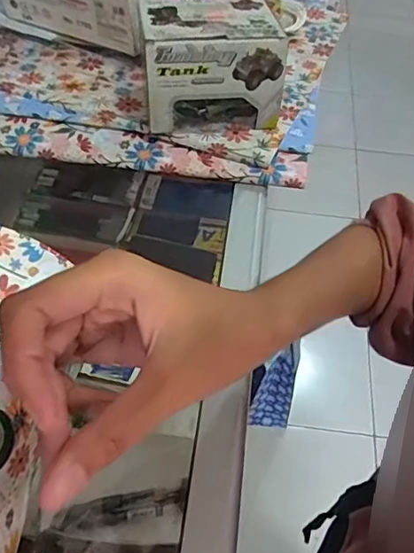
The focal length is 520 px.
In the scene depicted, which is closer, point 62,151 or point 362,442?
point 62,151

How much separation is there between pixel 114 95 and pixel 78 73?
6.1 cm

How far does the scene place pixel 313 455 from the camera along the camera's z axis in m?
1.368

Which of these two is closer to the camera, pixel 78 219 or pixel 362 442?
pixel 78 219

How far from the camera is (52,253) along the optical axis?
309mm

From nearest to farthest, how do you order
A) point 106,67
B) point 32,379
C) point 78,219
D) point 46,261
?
point 32,379 < point 46,261 < point 106,67 < point 78,219

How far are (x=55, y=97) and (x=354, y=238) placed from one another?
0.306 meters

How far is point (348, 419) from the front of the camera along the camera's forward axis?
139.1 centimetres

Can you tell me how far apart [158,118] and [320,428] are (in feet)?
3.803

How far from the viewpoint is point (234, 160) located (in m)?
0.447

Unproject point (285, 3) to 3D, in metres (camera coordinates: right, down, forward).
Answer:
(0.097, -0.340, 0.620)

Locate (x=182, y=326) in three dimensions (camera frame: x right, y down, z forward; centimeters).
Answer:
(-1.0, 2.0, 20.7)

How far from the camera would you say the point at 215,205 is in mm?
690

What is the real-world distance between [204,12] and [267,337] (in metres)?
0.318

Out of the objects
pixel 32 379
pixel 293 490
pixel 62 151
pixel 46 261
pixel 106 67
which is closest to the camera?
pixel 32 379

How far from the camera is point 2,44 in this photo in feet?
1.820

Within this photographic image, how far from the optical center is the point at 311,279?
12.42 inches

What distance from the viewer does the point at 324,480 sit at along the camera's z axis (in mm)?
1340

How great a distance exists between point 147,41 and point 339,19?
0.315 m

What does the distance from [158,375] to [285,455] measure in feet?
4.147

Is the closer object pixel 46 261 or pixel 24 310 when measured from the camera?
pixel 24 310

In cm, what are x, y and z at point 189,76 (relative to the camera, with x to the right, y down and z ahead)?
(-1.5, -16.3, 41.5)

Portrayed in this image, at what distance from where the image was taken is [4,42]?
55.8 cm
